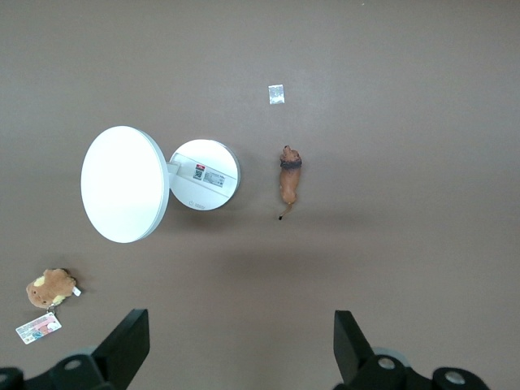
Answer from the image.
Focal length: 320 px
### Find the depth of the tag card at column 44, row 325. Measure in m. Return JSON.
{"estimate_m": 0.611}

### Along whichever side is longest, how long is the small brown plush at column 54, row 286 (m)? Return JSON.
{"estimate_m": 0.083}

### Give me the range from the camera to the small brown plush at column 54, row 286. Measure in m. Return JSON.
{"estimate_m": 0.573}

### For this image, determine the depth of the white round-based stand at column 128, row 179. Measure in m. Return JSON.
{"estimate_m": 0.314}

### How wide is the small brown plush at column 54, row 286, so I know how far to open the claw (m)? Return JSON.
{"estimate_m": 0.059}

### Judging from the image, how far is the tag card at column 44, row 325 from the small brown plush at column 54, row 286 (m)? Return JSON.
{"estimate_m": 0.105}

